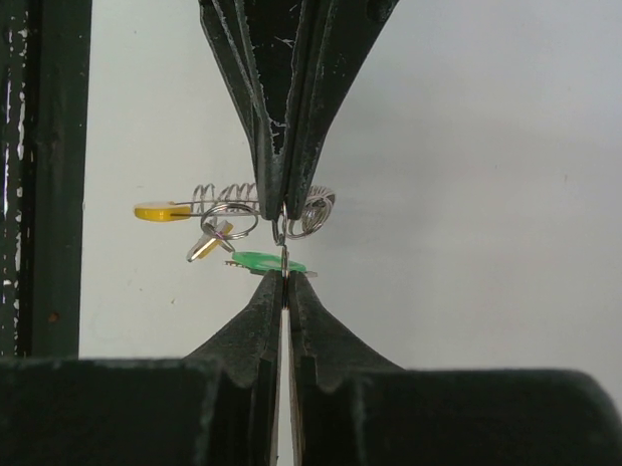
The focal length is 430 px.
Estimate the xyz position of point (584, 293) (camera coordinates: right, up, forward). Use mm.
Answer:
(343, -76, 555)

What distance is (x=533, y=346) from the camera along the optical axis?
20.54 inches

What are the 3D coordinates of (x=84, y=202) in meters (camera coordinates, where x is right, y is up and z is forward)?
(-0.171, 0.023, 0.316)

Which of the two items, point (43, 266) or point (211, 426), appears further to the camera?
point (43, 266)

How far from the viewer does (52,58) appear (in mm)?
306

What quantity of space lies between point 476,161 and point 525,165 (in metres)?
0.073

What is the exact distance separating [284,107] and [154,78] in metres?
0.255

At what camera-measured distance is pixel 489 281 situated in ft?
1.603

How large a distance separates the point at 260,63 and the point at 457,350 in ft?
1.428

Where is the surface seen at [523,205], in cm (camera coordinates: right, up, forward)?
(24.2, 3.2, 50.4)

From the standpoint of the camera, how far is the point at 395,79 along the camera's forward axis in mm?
424

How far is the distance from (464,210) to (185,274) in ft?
0.976

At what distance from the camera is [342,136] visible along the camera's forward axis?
0.403m

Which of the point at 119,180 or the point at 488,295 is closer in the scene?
the point at 119,180

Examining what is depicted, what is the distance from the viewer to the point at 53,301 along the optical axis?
0.315 meters

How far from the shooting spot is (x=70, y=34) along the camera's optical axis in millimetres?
310

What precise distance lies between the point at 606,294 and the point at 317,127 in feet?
1.958

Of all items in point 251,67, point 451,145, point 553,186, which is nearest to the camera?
point 251,67

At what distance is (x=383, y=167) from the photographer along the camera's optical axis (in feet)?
1.388

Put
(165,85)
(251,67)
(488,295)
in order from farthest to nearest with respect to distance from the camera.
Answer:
(488,295) > (165,85) > (251,67)

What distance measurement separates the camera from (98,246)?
1.054ft

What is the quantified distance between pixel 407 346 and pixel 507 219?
7.37 inches
